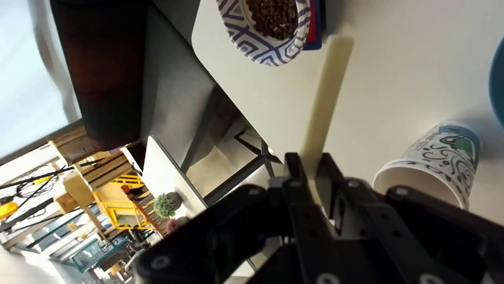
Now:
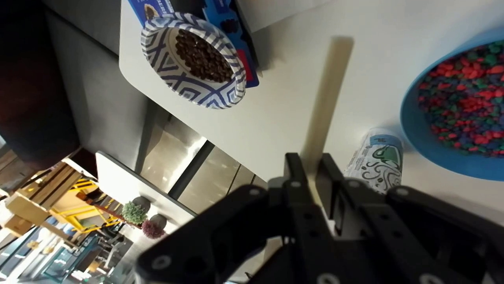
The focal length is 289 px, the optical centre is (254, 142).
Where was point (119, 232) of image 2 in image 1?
[146, 239]
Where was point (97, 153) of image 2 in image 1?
[150, 137]
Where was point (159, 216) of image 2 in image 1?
[186, 218]
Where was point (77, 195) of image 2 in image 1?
[122, 186]
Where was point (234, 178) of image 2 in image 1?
hidden
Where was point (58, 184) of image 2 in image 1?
[109, 169]
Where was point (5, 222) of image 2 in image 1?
[57, 197]
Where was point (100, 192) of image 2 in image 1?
[142, 191]
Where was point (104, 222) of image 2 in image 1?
[137, 224]
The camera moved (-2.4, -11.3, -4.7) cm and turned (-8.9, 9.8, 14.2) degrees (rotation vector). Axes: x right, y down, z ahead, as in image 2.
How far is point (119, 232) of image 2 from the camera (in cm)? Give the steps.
In image 1: (146, 239)
Lens distortion: small
Without the rotation = (146, 239) rotated by (8.9, -9.8, -14.2) degrees = (116, 227)
Disparity in y = 227 - 232 = -5 px, too small to triangulate
Depth by eye: about 499.2 cm
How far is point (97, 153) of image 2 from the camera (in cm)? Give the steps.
In image 1: (150, 137)
Lens distortion: small
Without the rotation = (150, 137) rotated by (8.9, -9.8, -14.2) degrees = (86, 124)
Disparity in y = 124 - 153 = -29 px
Pixels from centre = 124 - 142 = -18 px
Depth = (focal length * move down - pixels from centre * move ahead) / disparity = (289 * (-11.3) - (-18) * (-4.7)) / (-29) = (-3265.7 - 84.6) / (-29) = -3350.3 / (-29) = 115.5 cm
